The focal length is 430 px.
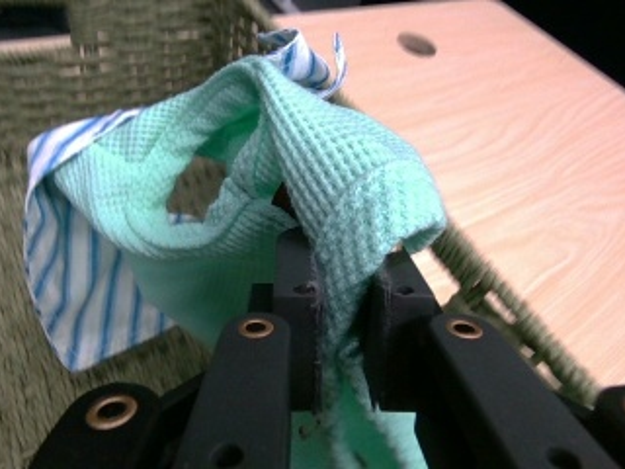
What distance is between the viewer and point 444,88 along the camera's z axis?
45.9 cm

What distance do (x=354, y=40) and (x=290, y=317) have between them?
18.20 inches

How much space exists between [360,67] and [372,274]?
401mm

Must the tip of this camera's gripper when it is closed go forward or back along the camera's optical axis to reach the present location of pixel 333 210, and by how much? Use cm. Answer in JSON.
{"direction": "back", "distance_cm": 2.4}

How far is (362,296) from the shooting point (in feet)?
0.291

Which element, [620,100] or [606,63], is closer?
[620,100]

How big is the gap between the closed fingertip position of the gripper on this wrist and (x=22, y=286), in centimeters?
19.4

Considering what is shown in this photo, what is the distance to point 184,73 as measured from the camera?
0.291m

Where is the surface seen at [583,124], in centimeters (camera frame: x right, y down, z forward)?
(30.6, -12.5, 48.9)

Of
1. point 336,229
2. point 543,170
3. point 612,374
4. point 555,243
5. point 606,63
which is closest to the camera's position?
point 336,229

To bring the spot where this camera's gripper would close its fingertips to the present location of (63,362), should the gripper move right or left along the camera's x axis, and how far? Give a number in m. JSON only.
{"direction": "left", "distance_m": 0.121}

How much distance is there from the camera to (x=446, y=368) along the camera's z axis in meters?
0.065

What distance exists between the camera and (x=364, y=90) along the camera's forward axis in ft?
1.372

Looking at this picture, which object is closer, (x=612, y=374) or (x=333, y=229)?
(x=333, y=229)

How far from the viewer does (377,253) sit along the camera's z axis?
0.086m

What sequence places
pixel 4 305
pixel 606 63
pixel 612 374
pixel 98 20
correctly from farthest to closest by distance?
pixel 606 63
pixel 612 374
pixel 98 20
pixel 4 305

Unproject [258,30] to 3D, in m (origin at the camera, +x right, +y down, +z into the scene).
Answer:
(-0.029, -0.110, 0.227)

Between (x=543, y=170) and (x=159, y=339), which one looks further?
(x=543, y=170)

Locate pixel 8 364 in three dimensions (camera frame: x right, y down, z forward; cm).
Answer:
(-14.6, 6.3, 19.7)

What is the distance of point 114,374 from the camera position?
0.679 feet

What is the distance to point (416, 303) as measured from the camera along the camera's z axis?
78mm

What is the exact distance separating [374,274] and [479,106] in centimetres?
42.8

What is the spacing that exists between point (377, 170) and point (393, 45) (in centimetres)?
45.5

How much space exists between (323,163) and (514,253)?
29.0cm

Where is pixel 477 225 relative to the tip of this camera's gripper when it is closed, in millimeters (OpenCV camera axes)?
(126, -15, 230)

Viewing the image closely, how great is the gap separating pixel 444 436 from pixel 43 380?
0.661 feet

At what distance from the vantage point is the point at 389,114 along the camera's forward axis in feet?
1.333
